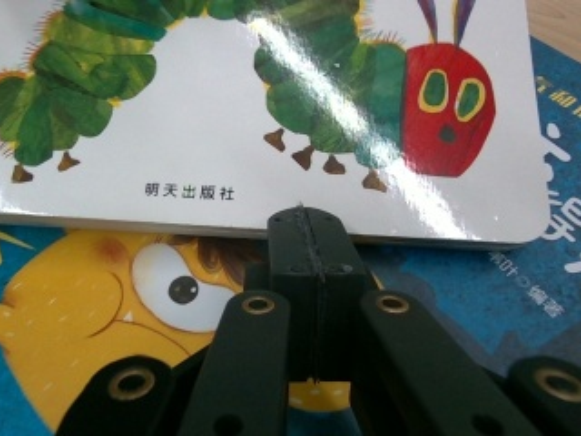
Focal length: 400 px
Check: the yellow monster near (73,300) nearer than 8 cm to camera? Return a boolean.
False

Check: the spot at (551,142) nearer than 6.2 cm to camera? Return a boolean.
False

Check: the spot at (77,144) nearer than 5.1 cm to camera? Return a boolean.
False

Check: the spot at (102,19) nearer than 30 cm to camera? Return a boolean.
True

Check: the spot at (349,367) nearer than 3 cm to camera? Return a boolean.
False

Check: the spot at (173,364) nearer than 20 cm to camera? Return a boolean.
True

